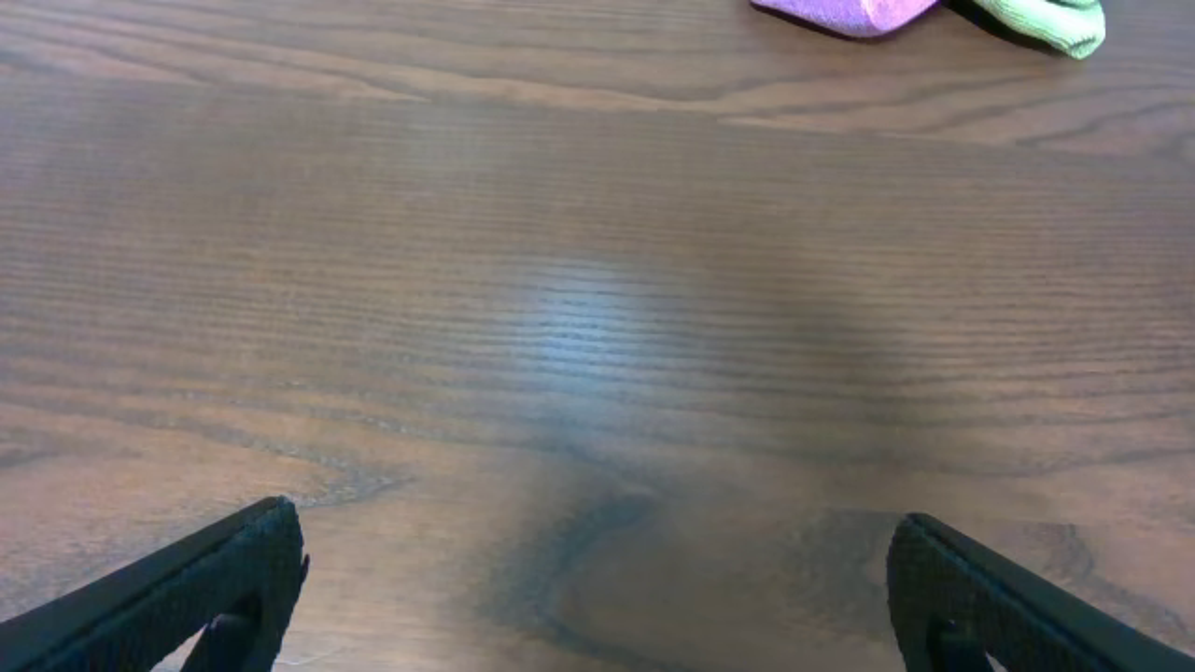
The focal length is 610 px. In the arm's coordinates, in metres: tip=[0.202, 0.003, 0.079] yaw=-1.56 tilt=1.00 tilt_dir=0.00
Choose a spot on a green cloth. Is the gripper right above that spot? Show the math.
Green cloth: at (1076, 36)
Where the gripper would land: (586, 631)
Gap right in the image ≈ 0.248 m
Gap up in the image ≈ 0.277 m
Image right, in the arm's axes = (cos(yaw), sin(yaw)) = (cos(-1.56), sin(-1.56)) = (0.011, -1.000)
Image up, in the arm's axes = (-sin(yaw), cos(yaw)) = (1.000, 0.011)
Move = gap right × image right + gap up × image up = 0.248 × (0.011, -1.000) + 0.277 × (1.000, 0.011) = (0.280, -0.245) m
New position = tip + move = (0.202, 0.003) + (0.280, -0.245) = (0.482, -0.242) m
Length of the move = √(0.280² + (-0.245)²) = 0.372 m
Lined up (within 0.02 m)? 0.372 ≥ 0.02, so no
